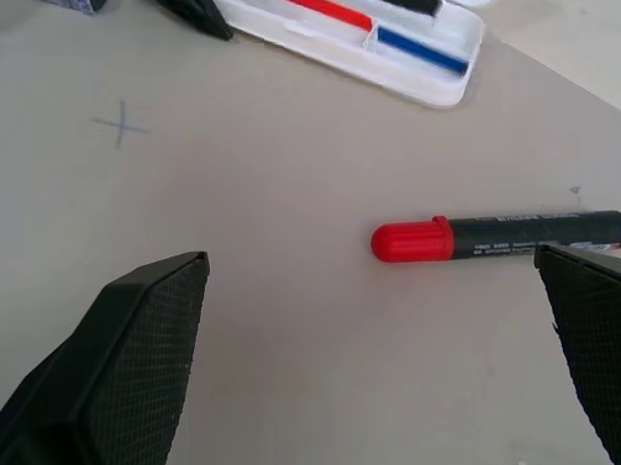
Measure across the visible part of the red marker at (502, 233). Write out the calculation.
True size ≈ 1.7 cm
Edges: (501, 217), (504, 256)
Apparent size = √((504 − 501)² + (256 − 217)²) = 39 px
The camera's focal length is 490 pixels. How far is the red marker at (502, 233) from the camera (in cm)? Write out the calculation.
Distance = focal length × true size ÷ apparent size = 490 × 1.7 ÷ 39 = 21.4 cm
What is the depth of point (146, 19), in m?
0.268
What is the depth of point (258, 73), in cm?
25.6
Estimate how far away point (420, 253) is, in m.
0.197
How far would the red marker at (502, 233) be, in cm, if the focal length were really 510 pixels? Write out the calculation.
Distance = focal length × true size ÷ apparent size = 510 × 1.7 ÷ 39 = 22.2 cm
